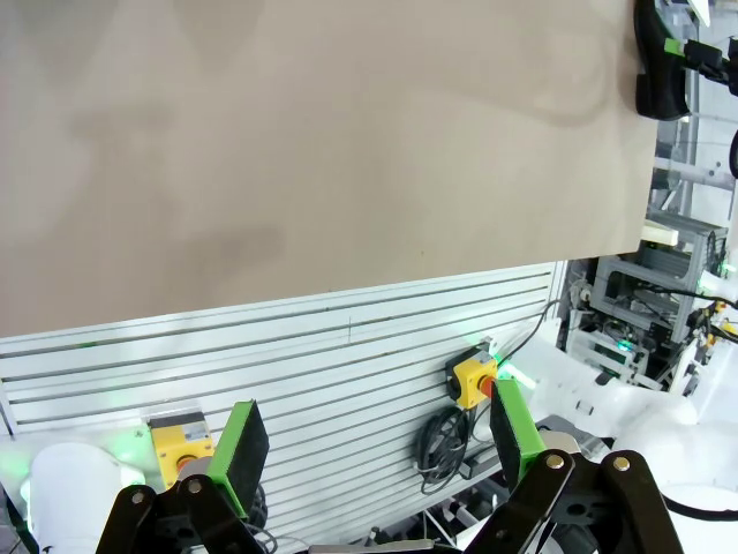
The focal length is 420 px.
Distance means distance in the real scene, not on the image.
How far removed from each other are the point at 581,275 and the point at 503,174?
2.20m

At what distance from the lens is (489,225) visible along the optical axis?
1.548ft

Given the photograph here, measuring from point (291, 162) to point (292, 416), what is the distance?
38.9 centimetres

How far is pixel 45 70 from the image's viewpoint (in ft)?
0.65

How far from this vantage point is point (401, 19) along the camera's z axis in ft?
1.08

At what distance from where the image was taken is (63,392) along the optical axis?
0.39 metres

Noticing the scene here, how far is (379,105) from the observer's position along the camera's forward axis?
1.142 ft

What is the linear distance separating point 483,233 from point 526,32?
0.826 ft

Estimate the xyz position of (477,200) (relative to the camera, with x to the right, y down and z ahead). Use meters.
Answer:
(0.119, -0.092, 0.448)

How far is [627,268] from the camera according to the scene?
219.6 centimetres

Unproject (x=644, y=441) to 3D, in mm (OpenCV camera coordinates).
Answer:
(428, 247, 525)

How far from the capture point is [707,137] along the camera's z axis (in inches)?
111.57

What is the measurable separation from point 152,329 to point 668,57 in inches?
34.39

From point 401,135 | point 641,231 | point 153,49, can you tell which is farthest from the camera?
point 641,231

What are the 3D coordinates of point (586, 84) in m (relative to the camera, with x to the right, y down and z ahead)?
(0.309, -0.284, 0.498)

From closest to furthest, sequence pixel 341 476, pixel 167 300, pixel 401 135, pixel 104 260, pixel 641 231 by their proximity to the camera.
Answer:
1. pixel 104 260
2. pixel 167 300
3. pixel 401 135
4. pixel 341 476
5. pixel 641 231

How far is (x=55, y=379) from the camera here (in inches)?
14.96

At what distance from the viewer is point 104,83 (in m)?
0.23

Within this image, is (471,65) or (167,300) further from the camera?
(471,65)

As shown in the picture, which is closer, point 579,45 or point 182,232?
point 182,232

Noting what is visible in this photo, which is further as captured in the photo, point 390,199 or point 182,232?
point 390,199

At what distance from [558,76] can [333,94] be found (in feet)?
1.08

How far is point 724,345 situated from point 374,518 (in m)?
2.59
